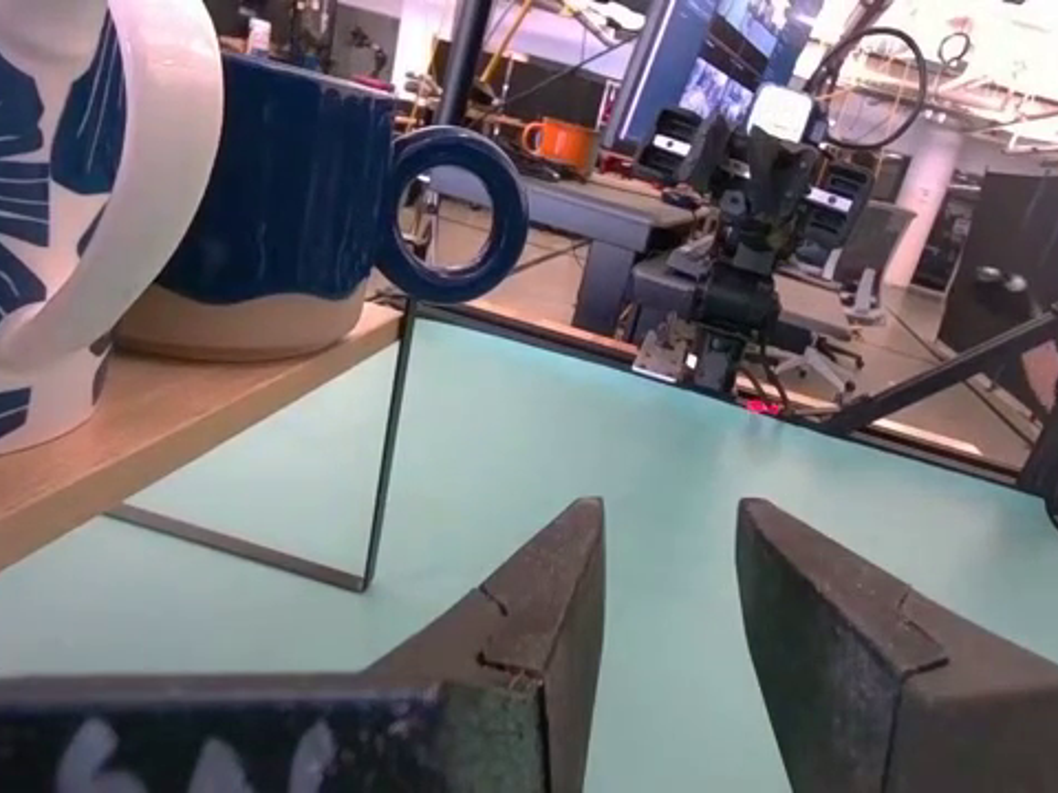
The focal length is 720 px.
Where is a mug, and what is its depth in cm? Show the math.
Position in the image: (256, 294)
Edges: (295, 353), (393, 100)
Size in the image = √((393 − 295)² + (353 − 100)²) = 271 px
Actual size ≈ 8.8 cm
Distance = focal length × actual size ÷ size in the image = 720 × 8.8 ÷ 271 = 23.4 cm
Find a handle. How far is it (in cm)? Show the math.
Position in the image: (437, 146)
Edges: (441, 300), (469, 133)
Size in the image = √((469 − 441)² + (300 − 133)²) = 169 px
Actual size ≈ 6.2 cm
Distance = focal length × actual size ÷ size in the image = 720 × 6.2 ÷ 169 = 26.4 cm
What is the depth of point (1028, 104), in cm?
330.6
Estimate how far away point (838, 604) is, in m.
0.07
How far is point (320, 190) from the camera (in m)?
0.21
